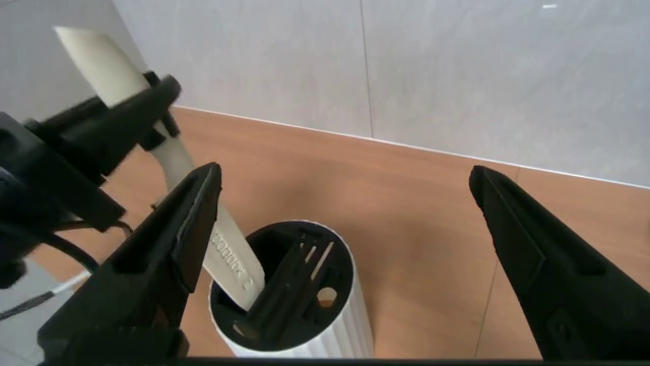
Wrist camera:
Is the camera more than 20 inches away from the knife seen at column 229, row 258? Nope
For the surface at column 428, row 291 and the holder seen at column 304, row 341, which is farther from the camera? The surface at column 428, row 291
In terms of depth, which comes first from the camera: the surface at column 364, row 151 or the surface at column 101, row 283? The surface at column 101, row 283
Could you check if the surface at column 469, row 111 is closer to the camera than 10 inches? Nope
